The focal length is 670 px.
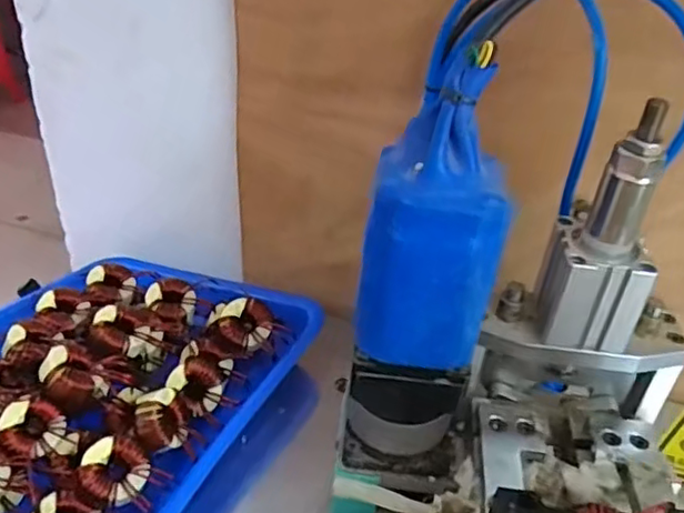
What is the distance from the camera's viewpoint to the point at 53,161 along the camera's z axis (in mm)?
618

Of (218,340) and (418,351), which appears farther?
(218,340)

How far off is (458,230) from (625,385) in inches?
7.44

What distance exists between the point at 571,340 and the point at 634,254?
0.180 feet

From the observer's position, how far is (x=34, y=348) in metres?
0.47

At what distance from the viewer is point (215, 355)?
1.636 feet

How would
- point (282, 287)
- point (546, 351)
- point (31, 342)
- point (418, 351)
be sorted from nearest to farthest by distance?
point (418, 351)
point (546, 351)
point (31, 342)
point (282, 287)

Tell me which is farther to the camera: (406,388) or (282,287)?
(282,287)

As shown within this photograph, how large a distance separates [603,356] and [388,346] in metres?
0.13

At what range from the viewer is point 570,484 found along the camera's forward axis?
1.160 feet

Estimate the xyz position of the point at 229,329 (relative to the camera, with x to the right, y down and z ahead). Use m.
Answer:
(-0.082, 0.053, 0.492)

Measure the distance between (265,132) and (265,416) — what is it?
8.36 inches

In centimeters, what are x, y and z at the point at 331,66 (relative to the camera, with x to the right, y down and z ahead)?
(-0.7, -13.1, 46.2)

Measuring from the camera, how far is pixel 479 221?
0.28 metres

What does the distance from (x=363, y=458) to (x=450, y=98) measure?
0.678ft

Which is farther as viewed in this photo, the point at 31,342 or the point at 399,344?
the point at 31,342

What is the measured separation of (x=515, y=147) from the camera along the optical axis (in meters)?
0.47

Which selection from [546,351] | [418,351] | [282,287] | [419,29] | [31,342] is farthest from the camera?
[282,287]

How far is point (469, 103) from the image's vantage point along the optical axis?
11.25 inches

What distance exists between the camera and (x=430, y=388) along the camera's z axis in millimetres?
339

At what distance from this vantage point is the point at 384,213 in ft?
0.94

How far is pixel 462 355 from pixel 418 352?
0.077 feet

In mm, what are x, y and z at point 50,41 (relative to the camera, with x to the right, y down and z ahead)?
(-238, -175, 550)
